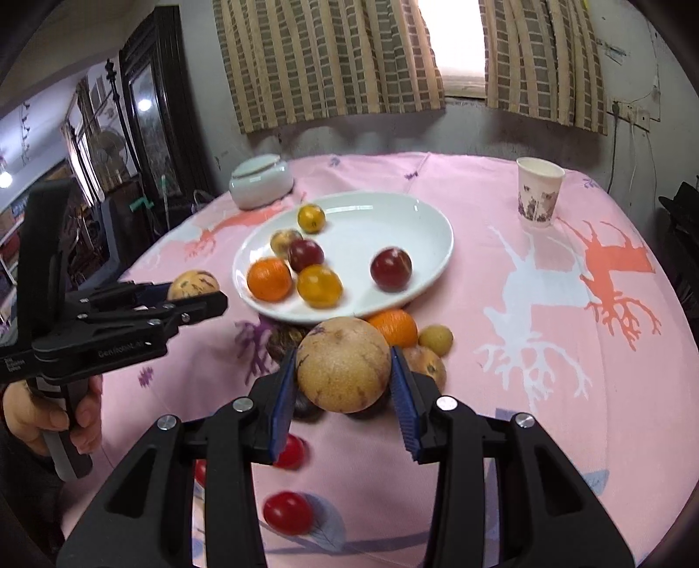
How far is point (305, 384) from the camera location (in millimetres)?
101

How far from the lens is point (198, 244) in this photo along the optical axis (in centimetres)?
44.0

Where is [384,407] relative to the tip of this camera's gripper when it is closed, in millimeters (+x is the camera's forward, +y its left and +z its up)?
(47, -26, -51)

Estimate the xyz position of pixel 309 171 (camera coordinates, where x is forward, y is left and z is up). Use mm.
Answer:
(595, 88, 272)

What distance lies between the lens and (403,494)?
0.422 ft

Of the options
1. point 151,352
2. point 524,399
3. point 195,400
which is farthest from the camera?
point 195,400

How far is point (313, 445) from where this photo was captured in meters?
0.165

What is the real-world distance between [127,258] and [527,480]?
7.070 ft

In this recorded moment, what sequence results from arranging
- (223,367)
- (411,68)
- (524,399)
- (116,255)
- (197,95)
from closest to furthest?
(524,399) → (223,367) → (411,68) → (197,95) → (116,255)

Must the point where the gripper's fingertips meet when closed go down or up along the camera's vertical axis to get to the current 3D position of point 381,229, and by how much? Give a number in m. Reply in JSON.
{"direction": "up", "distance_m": 0.111}

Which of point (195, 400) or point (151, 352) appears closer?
point (151, 352)

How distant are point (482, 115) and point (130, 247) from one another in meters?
2.192

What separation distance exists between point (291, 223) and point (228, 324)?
180 mm

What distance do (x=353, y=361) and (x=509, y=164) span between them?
57.9cm

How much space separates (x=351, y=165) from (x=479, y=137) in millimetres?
616

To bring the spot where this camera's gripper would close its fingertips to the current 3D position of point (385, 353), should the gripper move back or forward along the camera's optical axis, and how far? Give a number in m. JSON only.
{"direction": "back", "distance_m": 0.022}

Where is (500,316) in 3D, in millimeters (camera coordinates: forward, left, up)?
(215, -141, -28)

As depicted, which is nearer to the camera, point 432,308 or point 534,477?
point 534,477

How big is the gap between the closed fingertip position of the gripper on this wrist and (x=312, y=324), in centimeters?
9.4

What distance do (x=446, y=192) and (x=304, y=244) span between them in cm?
26.5

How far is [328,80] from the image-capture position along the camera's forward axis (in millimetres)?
771

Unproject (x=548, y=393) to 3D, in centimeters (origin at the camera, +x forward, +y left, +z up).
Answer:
(14.8, -15.2, -8.1)

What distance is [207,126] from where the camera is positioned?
119.8cm

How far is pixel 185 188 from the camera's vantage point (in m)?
1.255

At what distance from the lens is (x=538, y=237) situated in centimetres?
28.2

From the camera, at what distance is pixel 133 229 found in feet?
4.686

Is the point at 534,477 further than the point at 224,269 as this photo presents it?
No
